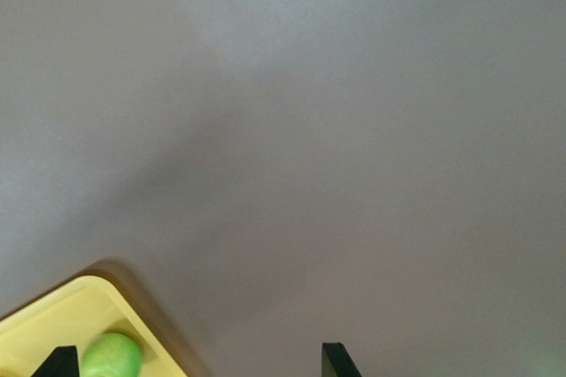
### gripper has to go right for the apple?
No

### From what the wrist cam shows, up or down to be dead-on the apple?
Down

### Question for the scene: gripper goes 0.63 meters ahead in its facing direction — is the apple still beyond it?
No

